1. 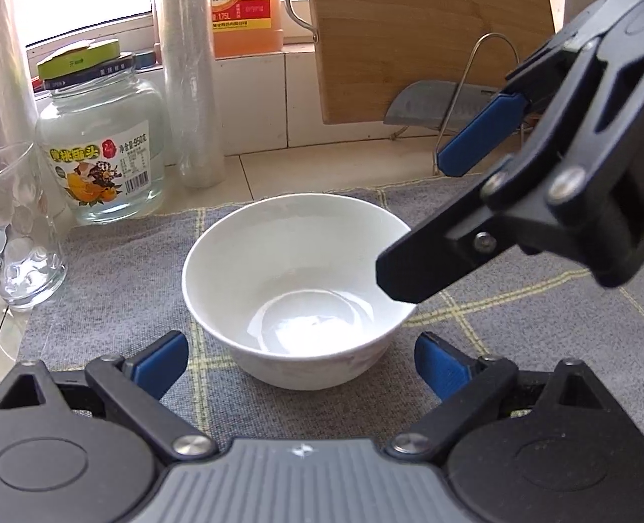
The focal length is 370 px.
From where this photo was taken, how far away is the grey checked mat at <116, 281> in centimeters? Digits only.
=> 22.3
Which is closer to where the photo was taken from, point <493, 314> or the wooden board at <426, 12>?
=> point <493, 314>
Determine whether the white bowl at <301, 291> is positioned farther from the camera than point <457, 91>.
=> No
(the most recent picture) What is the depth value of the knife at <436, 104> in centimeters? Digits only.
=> 32.8
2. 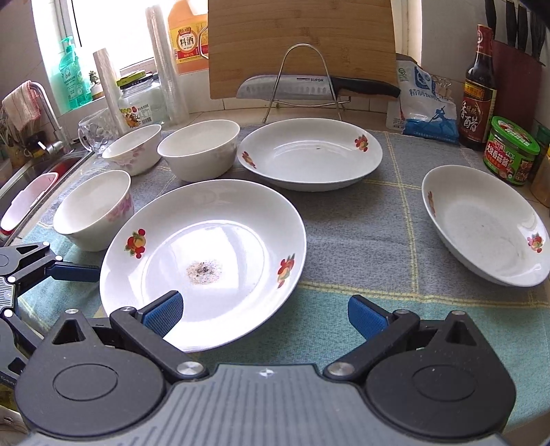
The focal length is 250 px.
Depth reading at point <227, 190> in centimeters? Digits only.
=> 26.0
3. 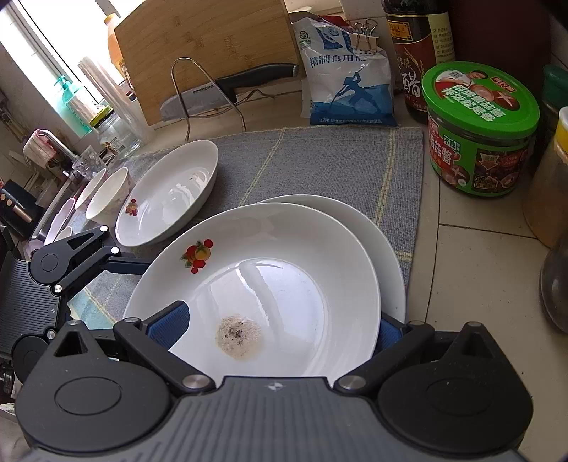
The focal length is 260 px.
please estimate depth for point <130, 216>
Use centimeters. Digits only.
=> 35.1
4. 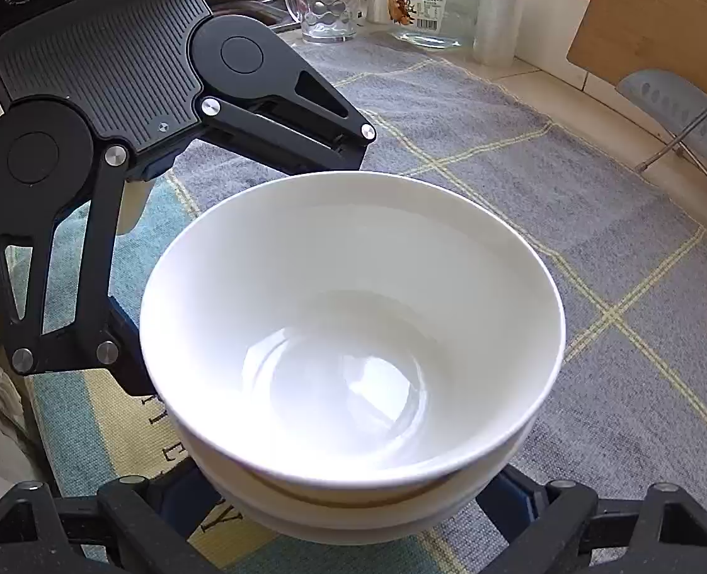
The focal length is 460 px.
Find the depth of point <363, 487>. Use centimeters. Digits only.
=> 7.3
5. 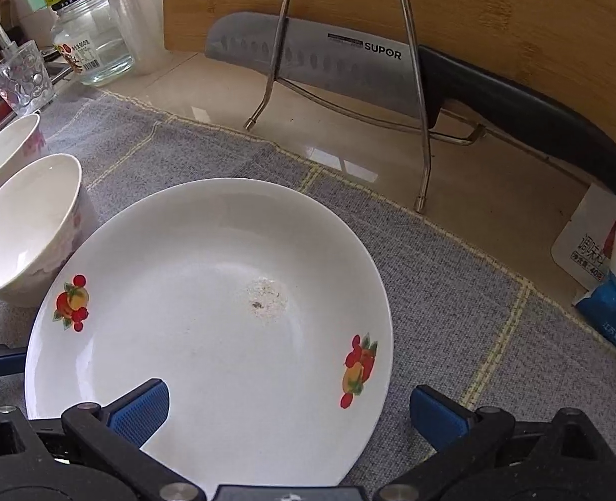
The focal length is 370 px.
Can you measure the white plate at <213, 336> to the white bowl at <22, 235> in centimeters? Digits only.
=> 18.0
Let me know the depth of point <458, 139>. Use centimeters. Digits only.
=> 19.0
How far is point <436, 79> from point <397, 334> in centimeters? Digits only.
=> 13.2
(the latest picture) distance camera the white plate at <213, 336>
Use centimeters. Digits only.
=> 17.6
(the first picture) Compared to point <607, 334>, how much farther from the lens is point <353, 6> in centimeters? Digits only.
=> 8.3
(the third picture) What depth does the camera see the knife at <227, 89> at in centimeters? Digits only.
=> 34.2
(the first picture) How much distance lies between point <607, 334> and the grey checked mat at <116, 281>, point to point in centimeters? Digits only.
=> 33.2
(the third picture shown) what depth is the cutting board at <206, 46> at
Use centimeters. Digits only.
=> 31.7
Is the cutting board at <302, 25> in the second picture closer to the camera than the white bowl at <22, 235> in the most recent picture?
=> No
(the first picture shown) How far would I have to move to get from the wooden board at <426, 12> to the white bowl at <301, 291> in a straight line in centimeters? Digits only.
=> 29.9
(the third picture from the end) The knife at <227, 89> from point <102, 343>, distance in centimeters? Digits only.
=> 37.3
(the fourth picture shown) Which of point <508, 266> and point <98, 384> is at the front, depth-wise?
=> point <508, 266>
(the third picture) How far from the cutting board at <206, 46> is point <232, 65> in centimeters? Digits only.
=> 5.9
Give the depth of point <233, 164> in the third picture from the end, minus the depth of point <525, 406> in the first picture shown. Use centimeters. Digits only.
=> 25.5
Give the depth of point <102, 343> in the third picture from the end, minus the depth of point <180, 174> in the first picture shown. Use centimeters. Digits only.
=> -24.8
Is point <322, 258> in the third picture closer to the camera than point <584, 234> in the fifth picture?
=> Yes
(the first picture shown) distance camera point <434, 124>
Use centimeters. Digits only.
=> 34.1
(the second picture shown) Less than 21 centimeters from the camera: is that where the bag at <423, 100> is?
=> No
